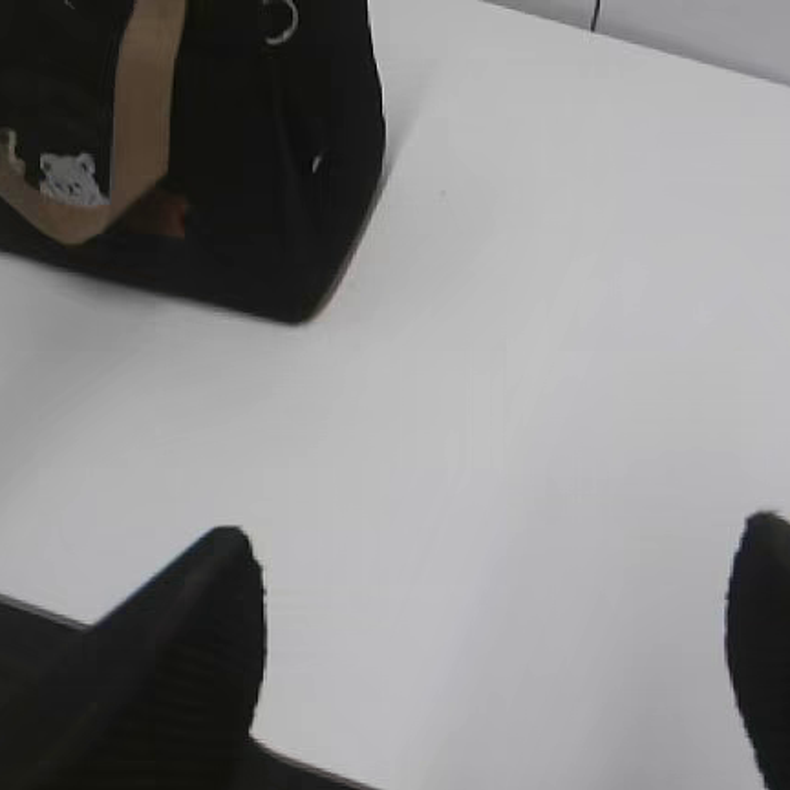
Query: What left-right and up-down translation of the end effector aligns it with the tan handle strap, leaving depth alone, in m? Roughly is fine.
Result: left 0.16 and up 0.03
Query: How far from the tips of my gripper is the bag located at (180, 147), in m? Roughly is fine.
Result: 0.40
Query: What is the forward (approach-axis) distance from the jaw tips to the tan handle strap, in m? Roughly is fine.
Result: 0.35
